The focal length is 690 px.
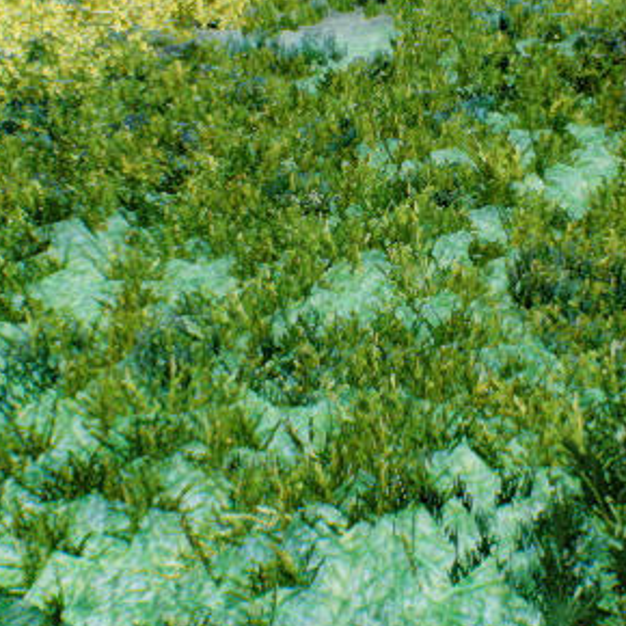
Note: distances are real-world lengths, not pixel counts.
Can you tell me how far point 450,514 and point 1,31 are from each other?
6184 mm

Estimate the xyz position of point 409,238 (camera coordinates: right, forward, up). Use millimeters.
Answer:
(478, 3337, 378)

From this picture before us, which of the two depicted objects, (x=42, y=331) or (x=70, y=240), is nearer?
(x=42, y=331)

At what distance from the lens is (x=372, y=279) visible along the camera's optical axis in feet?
10.6

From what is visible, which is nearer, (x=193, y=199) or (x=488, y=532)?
(x=488, y=532)

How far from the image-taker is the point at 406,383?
104 inches

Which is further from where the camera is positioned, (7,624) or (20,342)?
(20,342)

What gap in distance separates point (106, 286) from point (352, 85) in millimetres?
2205

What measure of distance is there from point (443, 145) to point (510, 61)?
1.38m

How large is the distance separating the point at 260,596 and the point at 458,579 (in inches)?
22.3

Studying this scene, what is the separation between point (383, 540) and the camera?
2.27 m

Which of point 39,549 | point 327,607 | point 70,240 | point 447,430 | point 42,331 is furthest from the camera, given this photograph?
point 70,240

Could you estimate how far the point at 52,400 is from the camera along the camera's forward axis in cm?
286

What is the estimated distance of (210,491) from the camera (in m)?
2.42

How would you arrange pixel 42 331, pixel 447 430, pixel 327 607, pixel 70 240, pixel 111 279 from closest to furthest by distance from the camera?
pixel 327 607
pixel 447 430
pixel 42 331
pixel 111 279
pixel 70 240

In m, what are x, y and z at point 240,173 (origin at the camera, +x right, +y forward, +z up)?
(-0.38, 3.77, 0.78)

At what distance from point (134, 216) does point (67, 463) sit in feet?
5.15

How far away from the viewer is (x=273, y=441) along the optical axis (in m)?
2.59

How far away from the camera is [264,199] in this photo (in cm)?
360

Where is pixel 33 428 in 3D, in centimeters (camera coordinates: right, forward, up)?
(-91, 258, -35)

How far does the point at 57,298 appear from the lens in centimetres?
333

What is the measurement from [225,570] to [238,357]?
917 mm

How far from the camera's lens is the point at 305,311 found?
3098 millimetres
